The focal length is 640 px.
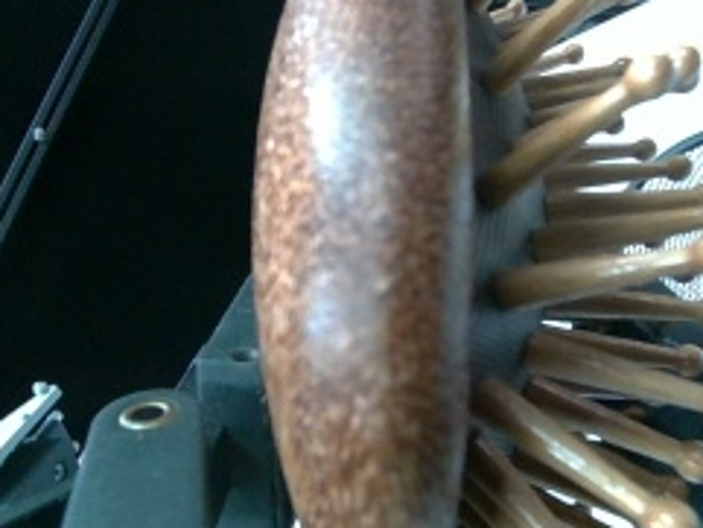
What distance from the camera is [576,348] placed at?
0.074 meters

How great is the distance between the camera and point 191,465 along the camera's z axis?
6.6 cm

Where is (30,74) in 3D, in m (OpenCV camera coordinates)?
(-0.537, -0.319, 1.098)

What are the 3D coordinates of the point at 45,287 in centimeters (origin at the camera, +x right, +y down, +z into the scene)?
(-52.8, 4.1, 113.1)

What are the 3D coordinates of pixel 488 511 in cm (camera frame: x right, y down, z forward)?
(1.5, 2.7, 6.8)

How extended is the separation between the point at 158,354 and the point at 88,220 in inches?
11.20

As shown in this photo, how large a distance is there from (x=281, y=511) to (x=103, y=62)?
122.8cm

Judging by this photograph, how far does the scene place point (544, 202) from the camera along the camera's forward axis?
0.263ft

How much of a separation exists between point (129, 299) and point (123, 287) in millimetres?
25

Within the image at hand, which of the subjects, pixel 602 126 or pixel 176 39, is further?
pixel 176 39

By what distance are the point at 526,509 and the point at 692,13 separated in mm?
466

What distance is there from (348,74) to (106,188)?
1.205 m

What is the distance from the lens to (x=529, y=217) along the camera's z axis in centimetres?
7.7

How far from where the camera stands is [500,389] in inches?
2.69

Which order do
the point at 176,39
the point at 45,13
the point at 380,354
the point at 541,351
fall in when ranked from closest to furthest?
the point at 380,354 → the point at 541,351 → the point at 45,13 → the point at 176,39

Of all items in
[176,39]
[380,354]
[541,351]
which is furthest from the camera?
[176,39]

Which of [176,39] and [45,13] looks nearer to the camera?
[45,13]

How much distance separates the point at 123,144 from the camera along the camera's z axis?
1186mm

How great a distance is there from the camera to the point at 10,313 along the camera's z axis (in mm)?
1106

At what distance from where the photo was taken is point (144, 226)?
3.982 feet

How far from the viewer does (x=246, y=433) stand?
0.080 m

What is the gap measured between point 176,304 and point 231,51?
52.1 cm
